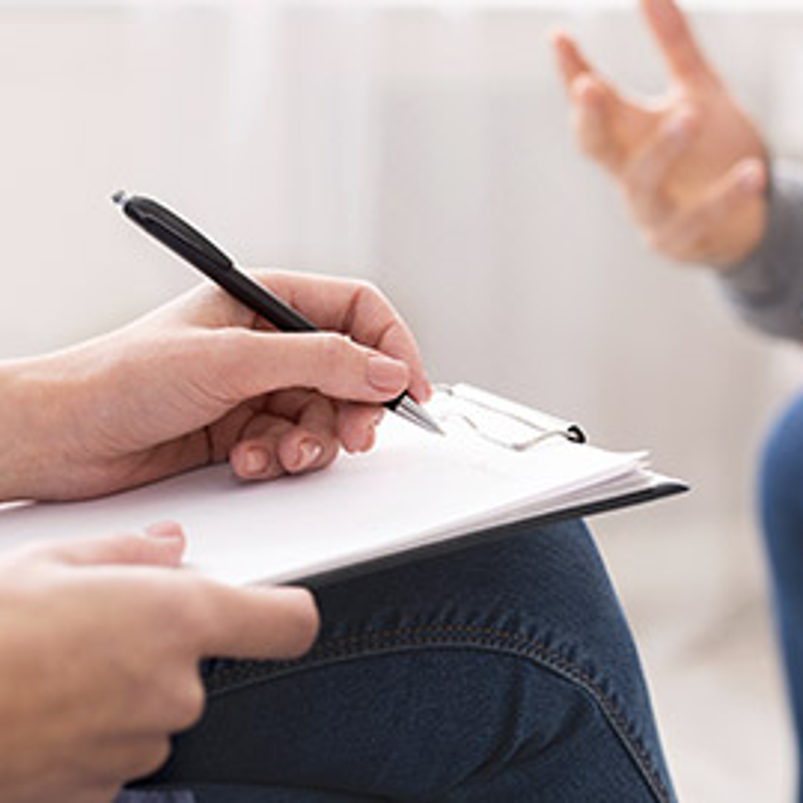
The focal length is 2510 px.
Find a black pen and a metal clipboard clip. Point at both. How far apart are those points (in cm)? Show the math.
Black pen: at (239, 284), depth ≈ 84.3 cm
Metal clipboard clip: at (501, 417), depth ≈ 88.2 cm
Gap across the image ≈ 9.7 cm
Depth gap = 88.2 - 84.3 = 3.9 cm
Total distance = sqrt(gap across the image^2 + depth gap^2) = sqrt(9.7^2 + 3.9^2) = 10.5 cm
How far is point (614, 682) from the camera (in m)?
0.849
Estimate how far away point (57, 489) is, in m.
0.848
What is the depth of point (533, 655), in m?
0.835
